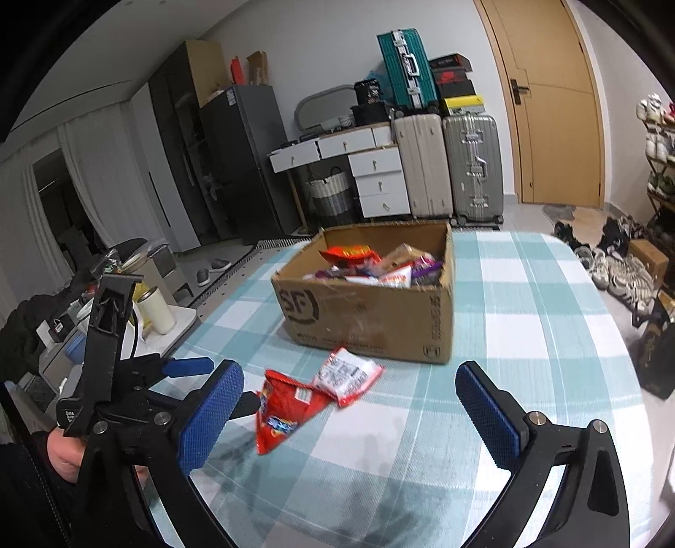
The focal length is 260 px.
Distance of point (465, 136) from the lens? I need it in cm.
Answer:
125.5cm.
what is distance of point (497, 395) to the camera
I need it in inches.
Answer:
3.1in.
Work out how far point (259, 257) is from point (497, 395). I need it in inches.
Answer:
83.1in.
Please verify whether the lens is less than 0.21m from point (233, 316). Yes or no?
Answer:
No.
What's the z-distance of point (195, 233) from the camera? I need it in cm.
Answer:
265.8cm.
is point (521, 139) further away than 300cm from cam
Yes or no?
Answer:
No.
